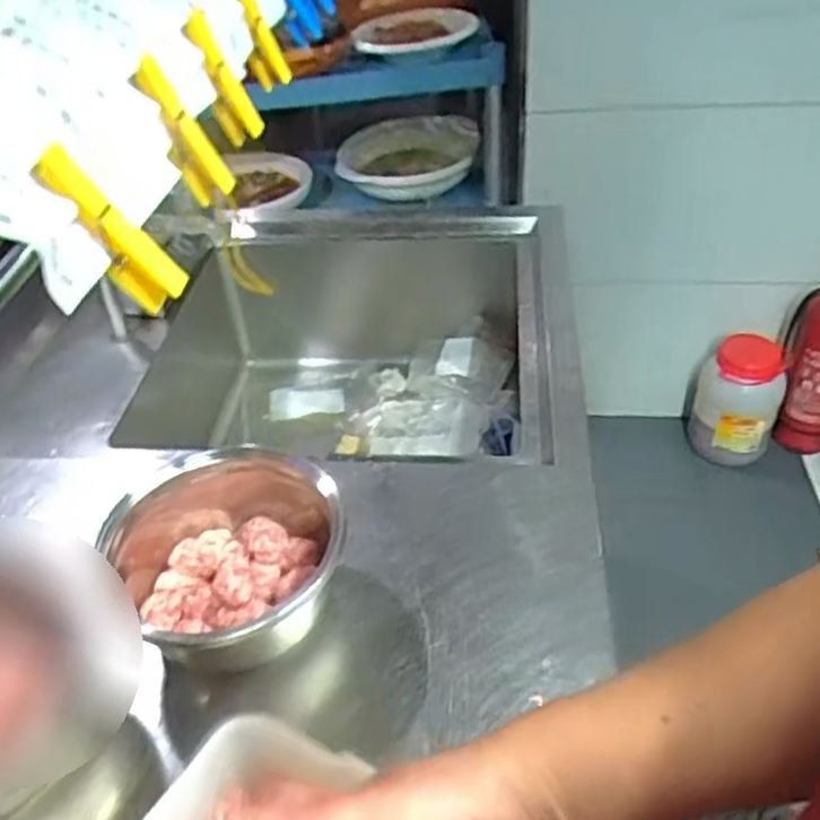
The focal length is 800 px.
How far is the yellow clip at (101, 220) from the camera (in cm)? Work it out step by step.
Opposite edges: (38, 159), (177, 299)
Physical size: about 6.4 cm
Apparent size = sqrt((177 - 38)^2 + (299 - 159)^2) = 197 px
Depth = focal length * physical size / apparent size = 800 * 6.4 / 197 = 26.0 cm
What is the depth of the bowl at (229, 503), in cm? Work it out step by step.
Opposite edges: (94, 546), (343, 546)
Physical size: about 22.6 cm
Apparent size = 343 - 94 = 249 px
Depth = focal length * physical size / apparent size = 800 * 22.6 / 249 = 72.6 cm
